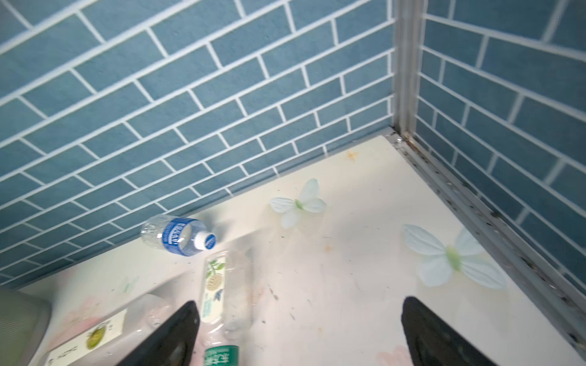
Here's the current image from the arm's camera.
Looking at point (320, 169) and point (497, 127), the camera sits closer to point (497, 127).
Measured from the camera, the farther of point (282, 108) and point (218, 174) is point (218, 174).
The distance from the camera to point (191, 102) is 14.1in.
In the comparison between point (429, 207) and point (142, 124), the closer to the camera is point (429, 207).
